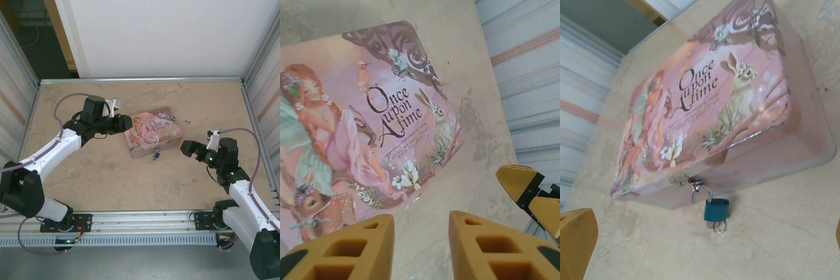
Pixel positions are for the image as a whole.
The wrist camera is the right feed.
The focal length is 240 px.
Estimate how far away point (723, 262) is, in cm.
24.3
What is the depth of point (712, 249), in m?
0.259
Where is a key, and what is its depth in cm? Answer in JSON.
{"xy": [719, 227], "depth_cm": 26.4}
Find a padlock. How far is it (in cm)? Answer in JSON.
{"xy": [716, 210], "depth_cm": 24.6}
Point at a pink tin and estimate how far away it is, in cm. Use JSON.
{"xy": [722, 99], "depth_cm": 20.5}
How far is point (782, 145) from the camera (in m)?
0.177
